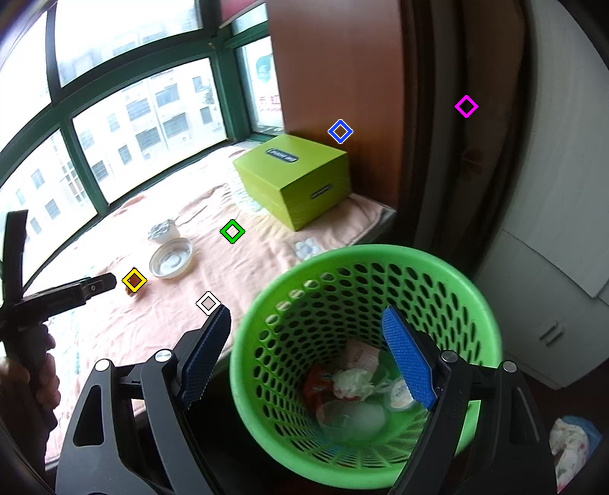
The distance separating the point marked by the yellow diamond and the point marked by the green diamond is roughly twenty centimetres.
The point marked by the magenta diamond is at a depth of thirty-nine centimetres.
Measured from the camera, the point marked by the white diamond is thirty centimetres away.
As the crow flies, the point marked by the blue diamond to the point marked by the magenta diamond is thirty-six centimetres.
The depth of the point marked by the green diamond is forty-two centimetres.
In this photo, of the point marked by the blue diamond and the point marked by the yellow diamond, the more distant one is the point marked by the blue diamond.
